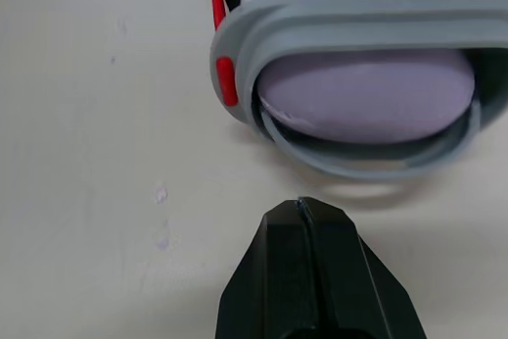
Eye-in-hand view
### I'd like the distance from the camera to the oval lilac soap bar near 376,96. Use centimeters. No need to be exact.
8 cm.

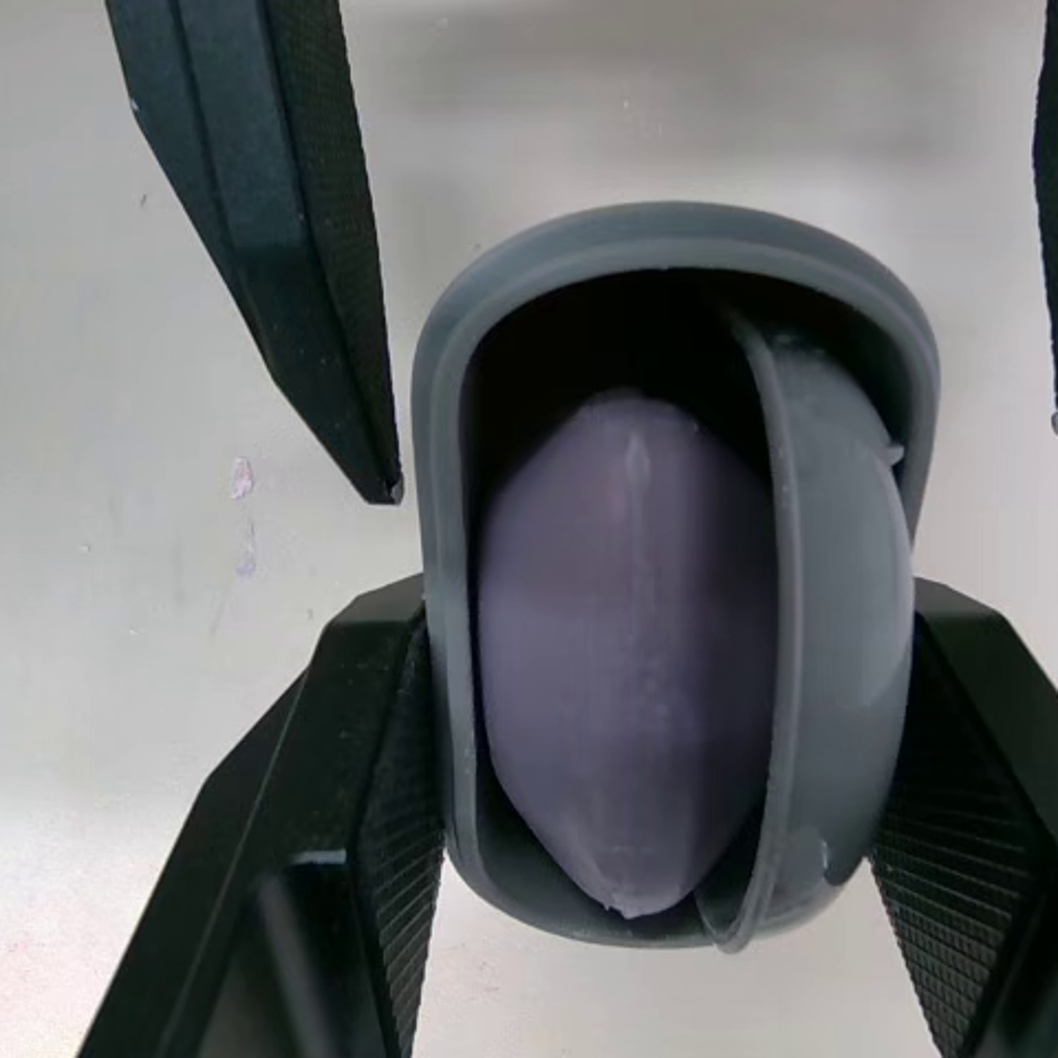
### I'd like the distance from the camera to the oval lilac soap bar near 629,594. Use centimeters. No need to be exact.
6 cm.

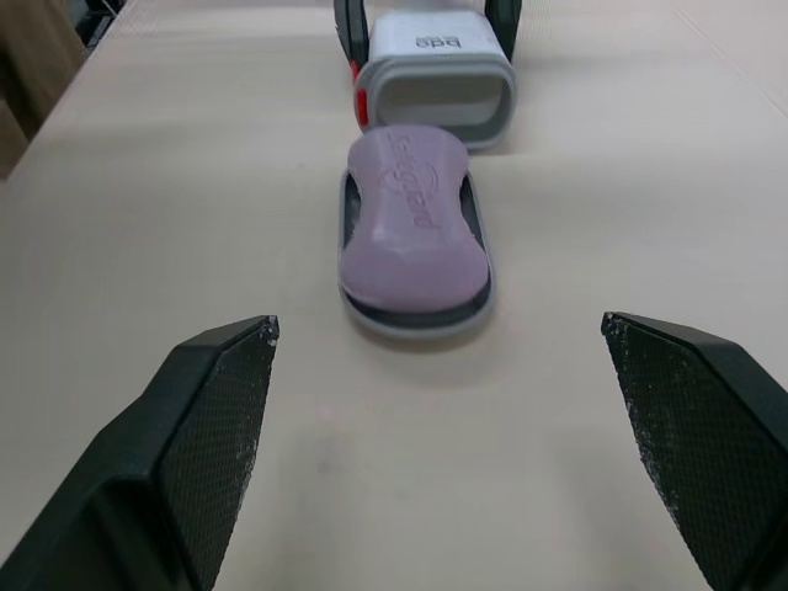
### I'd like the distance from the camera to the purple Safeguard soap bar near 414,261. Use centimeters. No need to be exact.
15 cm.

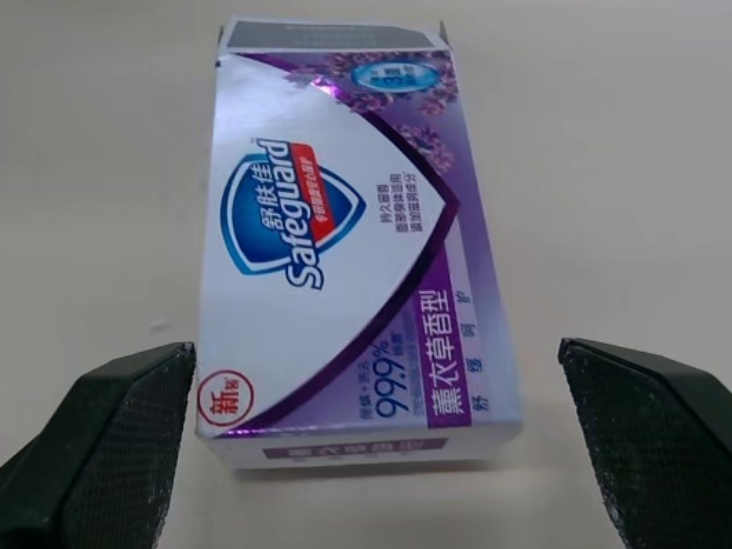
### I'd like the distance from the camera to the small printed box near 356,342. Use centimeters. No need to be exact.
10 cm.

